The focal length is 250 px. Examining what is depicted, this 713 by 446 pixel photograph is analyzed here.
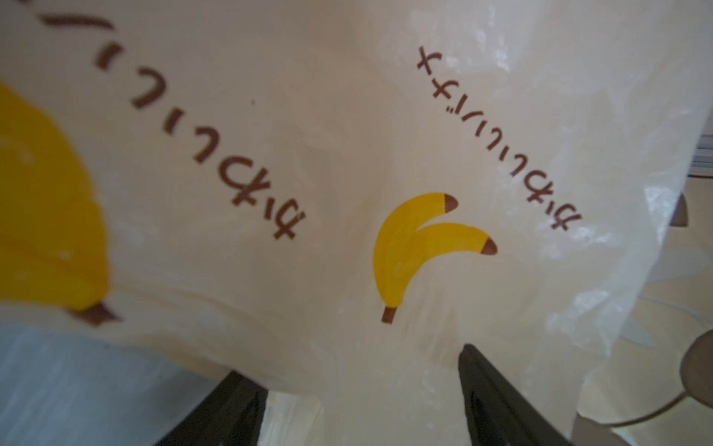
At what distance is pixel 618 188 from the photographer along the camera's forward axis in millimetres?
136

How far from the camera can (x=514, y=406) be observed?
0.217ft

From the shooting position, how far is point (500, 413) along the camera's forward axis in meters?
0.067

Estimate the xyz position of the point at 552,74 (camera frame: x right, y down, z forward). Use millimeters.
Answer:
(87, -61, 113)

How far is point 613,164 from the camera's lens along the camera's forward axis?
131 millimetres

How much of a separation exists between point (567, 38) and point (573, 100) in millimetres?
25

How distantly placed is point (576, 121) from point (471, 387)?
124 mm

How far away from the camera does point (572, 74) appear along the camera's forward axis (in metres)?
0.113

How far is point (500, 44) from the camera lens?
109 mm

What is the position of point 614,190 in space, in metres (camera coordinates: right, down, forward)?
(0.139, -0.015, 0.136)

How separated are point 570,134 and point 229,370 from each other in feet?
0.571

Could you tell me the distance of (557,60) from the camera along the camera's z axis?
0.366 ft

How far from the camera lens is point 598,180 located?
13.3cm

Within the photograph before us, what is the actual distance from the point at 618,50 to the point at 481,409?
152mm

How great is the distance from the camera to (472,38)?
0.108 meters

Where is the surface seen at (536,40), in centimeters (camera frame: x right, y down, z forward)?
(7.7, -7.3, 10.9)
